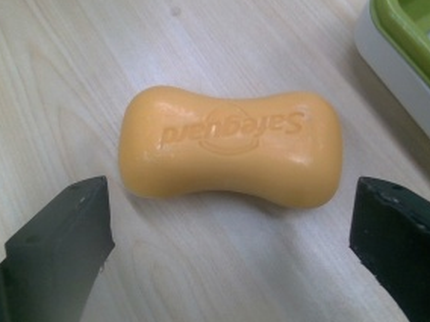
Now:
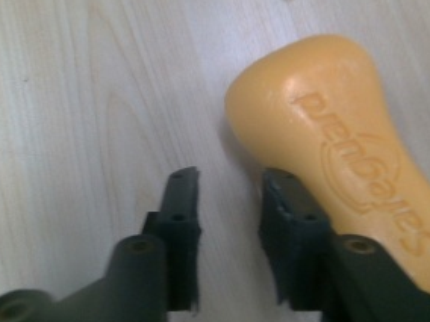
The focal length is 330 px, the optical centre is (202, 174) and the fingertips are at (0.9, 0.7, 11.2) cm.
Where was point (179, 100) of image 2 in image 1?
[113, 99]
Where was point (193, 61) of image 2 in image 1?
[117, 70]
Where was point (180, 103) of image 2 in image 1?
[115, 101]
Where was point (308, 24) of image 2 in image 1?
[195, 28]
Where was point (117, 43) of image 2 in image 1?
[57, 71]
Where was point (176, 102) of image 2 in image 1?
[111, 101]
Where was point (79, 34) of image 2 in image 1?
[25, 72]
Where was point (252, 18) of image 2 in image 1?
[154, 32]
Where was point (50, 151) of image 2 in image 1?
[17, 163]
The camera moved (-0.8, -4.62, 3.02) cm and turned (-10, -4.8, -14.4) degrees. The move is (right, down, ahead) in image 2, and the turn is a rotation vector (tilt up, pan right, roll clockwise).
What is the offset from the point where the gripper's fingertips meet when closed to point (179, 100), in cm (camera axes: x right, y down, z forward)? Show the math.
Match in image 1: (113, 99)
Lens distortion: small
With the camera's turn undone = (113, 99) rotated by (10, 4.8, 14.4) degrees = (167, 20)
Disparity in y = 20 − 100 = -80 px
Pixels from centre = 20 − 174 = -154 px
Depth = (focal length × move down − pixels from centre × move ahead) ÷ disparity = (330 × (-4.62) − (-154) × 3.02) ÷ (-80) = (-1524.6 − (-465.08)) ÷ (-80) = -1059.52 ÷ (-80) = 13.2 cm
Right of the camera = (x − centre x) × depth ÷ focal length = (179 − 202) × 13.2 ÷ 330 = -0.9 cm
Down from the camera = (y − centre y) × depth ÷ focal length = (100 − 174) × 13.2 ÷ 330 = -3.0 cm
From the fingertips = (right, down, depth) − fingertips = (-0.9, -3.0, 13.2) − (0.9, 0.7, 11.2) = (-1.8, -3.7, 2.0) cm
Between the fingers? no
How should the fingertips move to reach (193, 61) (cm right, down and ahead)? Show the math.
Match in image 1: (117, 70)
Lens distortion: small
With the camera's turn undone = (117, 70) rotated by (10, 4.8, 14.4) degrees = (178, -11)
Disparity in y = -11 − 61 = -72 px
Pixels from centre = -11 − 174 = -185 px
Depth = (focal length × move down − pixels from centre × move ahead) ÷ disparity = (330 × (-4.62) − (-185) × 3.02) ÷ (-72) = (-1524.6 − (-558.7)) ÷ (-72) = -965.9 ÷ (-72) = 13.4 cm
Right of the camera = (x − centre x) × depth ÷ focal length = (193 − 202) × 13.4 ÷ 330 = -0.4 cm
Down from the camera = (y − centre y) × depth ÷ focal length = (61 − 174) × 13.4 ÷ 330 = -4.6 cm
From the fingertips = (right, down, depth) − fingertips = (-0.4, -4.6, 13.4) − (0.9, 0.7, 11.2) = (-1.3, -5.3, 2.2) cm
Between the fingers? no
